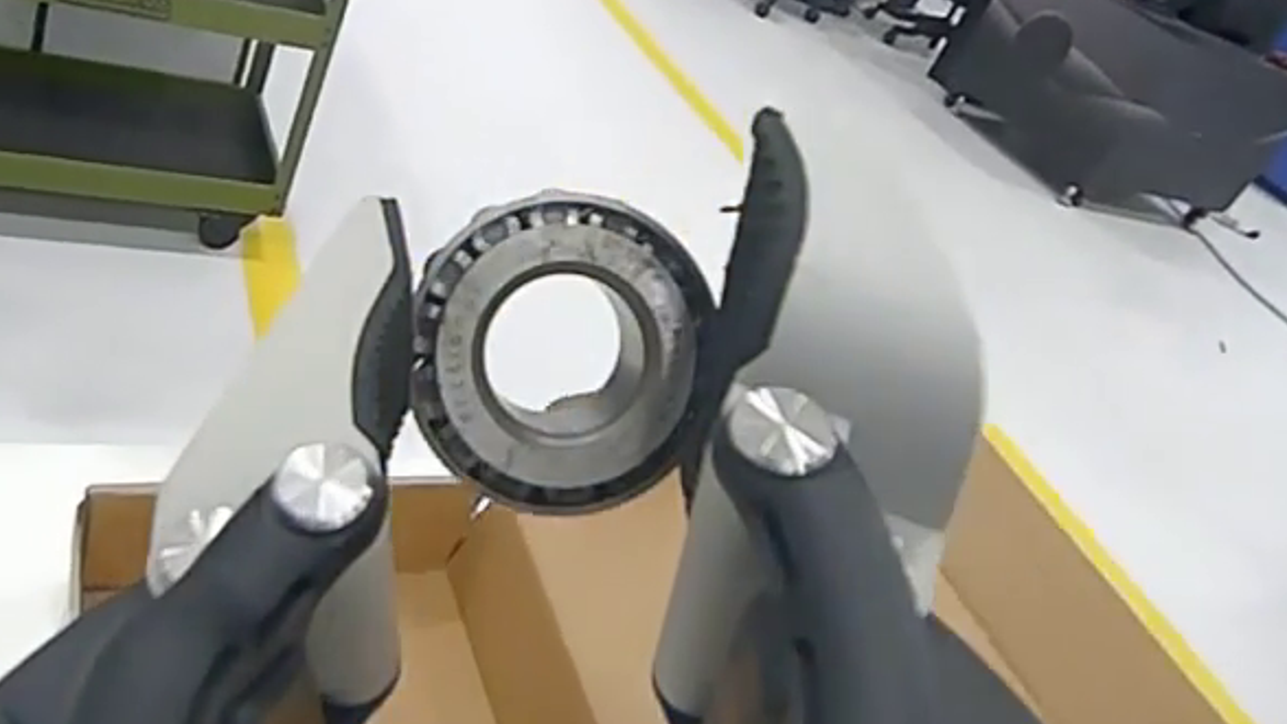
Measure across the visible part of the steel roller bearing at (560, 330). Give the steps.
True size ~ 3.6 cm
Edge pixels: (533, 510), (581, 198)
Size in pixels = sqrt((581 - 533)**2 + (510 - 198)**2) = 316 px
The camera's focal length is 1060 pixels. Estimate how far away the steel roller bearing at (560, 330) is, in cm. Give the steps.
Distance from the camera = focal length * true size / size in pixels = 1060 * 3.6 / 316 = 12.1 cm
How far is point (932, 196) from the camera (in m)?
3.06
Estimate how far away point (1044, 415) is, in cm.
227.4
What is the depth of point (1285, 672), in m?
1.81
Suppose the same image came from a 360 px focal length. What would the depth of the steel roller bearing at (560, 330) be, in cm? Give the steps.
Distance from the camera = focal length * true size / size in pixels = 360 * 3.6 / 316 = 4.1 cm
